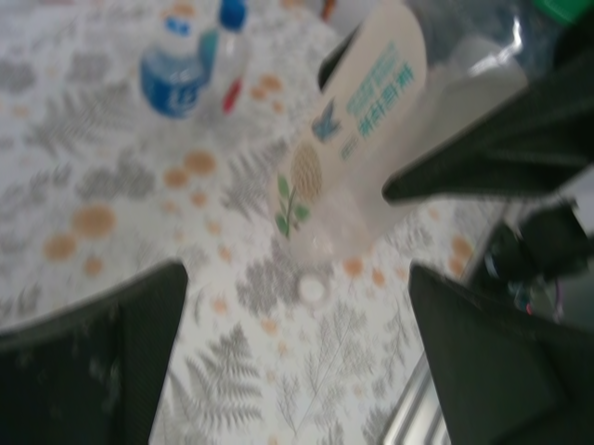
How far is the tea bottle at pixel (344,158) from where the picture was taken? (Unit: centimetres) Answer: 14.9cm
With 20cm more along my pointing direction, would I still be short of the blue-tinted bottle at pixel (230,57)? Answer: yes
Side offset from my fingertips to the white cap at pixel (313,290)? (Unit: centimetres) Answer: 2.0cm right
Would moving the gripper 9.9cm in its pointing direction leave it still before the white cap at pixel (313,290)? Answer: yes
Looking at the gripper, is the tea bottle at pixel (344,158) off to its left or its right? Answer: right
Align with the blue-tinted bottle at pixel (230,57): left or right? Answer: left
